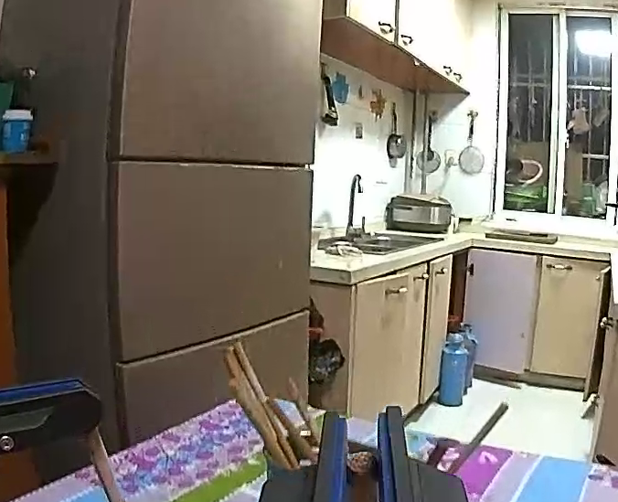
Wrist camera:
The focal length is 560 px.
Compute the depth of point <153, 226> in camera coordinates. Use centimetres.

about 96 cm

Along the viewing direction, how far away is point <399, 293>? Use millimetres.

about 2060 mm

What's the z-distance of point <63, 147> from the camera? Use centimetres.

about 100 cm

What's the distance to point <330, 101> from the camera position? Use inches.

about 103 in

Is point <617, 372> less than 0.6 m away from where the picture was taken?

no

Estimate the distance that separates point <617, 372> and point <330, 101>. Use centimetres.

about 181 cm

